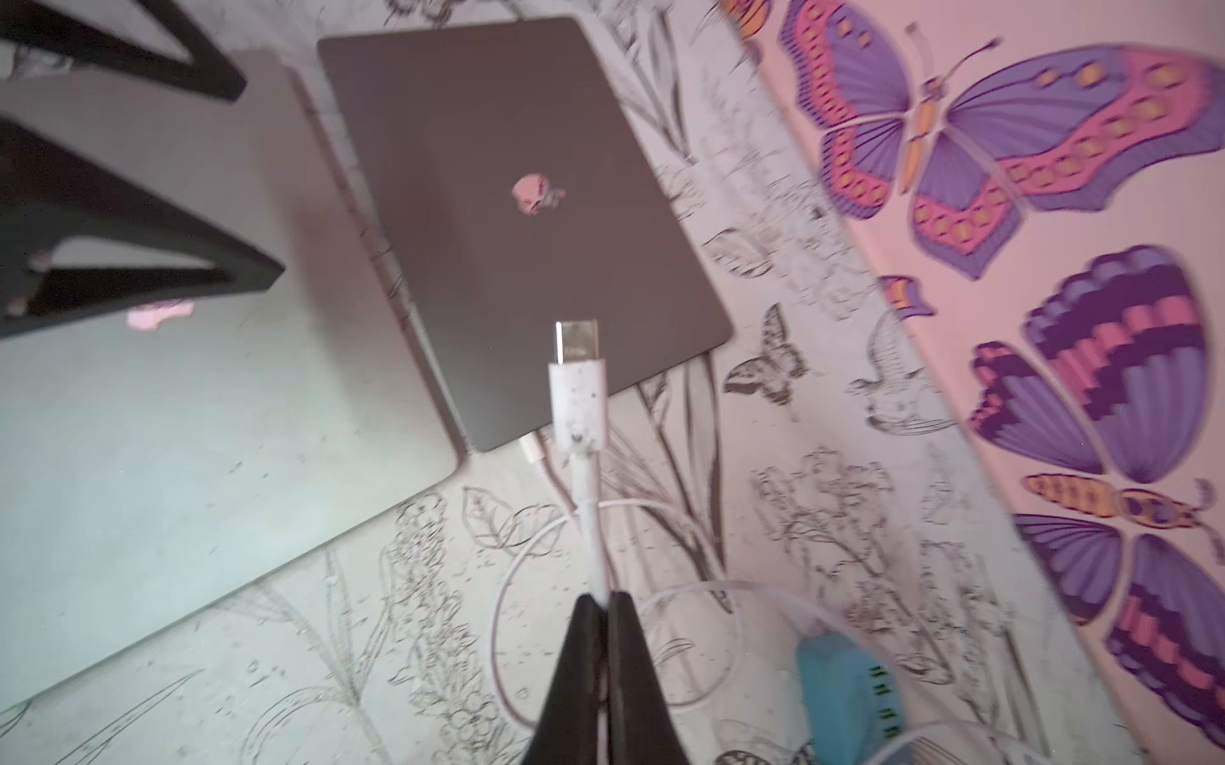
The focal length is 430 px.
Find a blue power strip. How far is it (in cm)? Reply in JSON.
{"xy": [852, 699], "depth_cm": 26.5}
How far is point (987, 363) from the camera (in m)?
0.39
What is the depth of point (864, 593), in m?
0.32
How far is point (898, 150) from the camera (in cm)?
39.5
